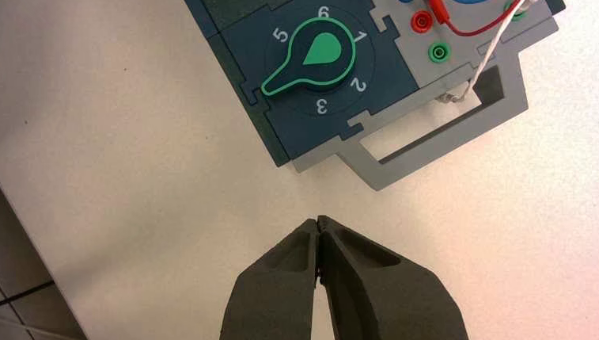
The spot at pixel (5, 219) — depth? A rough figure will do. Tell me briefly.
Roughly 43 cm from the viewpoint.
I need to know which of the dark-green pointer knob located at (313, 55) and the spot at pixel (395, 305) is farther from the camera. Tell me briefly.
My answer is the dark-green pointer knob located at (313, 55).
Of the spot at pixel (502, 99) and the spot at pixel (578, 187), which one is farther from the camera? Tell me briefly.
The spot at pixel (578, 187) is the more distant one.
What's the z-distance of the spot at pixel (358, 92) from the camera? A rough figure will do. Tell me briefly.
Estimated at 23 cm.
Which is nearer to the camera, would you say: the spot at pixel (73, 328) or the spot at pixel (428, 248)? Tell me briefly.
The spot at pixel (428, 248) is closest.
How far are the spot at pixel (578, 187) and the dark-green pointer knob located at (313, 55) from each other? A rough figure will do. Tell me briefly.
Around 29 cm, point to point.
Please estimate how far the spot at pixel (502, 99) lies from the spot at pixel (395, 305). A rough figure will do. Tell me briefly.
roughly 21 cm
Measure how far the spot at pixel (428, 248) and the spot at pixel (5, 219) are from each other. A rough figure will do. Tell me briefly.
Roughly 52 cm in a straight line.
